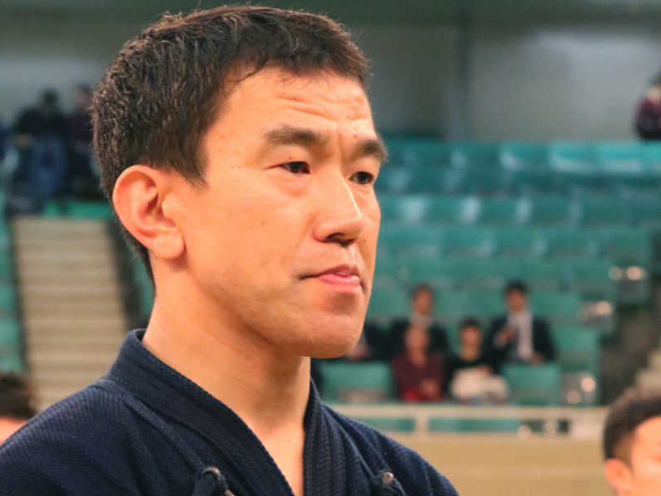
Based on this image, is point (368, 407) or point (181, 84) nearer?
point (181, 84)

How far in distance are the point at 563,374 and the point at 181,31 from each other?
1133cm

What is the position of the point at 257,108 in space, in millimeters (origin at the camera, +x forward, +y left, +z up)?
(2273, 70, 134)

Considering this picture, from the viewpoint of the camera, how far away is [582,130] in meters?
26.6

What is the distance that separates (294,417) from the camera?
95.2 inches

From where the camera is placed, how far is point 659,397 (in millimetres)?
5423

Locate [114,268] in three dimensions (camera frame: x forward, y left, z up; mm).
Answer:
(17716, 1624, -152)

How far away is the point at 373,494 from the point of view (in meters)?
2.38

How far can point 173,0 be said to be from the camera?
79.6 ft

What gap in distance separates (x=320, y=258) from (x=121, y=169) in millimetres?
287

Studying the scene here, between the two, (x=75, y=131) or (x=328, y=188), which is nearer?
(x=328, y=188)

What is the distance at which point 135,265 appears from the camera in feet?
54.1

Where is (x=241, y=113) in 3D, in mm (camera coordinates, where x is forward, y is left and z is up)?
(2275, 86, 129)

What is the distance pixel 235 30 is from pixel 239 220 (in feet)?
0.74

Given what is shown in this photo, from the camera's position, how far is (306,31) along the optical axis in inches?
94.7

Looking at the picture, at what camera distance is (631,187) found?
66.5 ft

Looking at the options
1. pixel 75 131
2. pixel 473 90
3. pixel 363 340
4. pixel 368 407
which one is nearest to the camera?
pixel 368 407

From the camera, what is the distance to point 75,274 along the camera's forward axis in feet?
57.4

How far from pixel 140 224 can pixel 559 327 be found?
1192 cm

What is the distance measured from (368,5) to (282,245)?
76.9 ft

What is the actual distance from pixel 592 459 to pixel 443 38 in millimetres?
15922

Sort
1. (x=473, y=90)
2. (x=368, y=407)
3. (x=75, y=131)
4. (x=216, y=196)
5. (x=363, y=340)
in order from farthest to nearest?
(x=473, y=90) > (x=75, y=131) > (x=363, y=340) > (x=368, y=407) > (x=216, y=196)

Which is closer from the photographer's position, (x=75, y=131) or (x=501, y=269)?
(x=501, y=269)
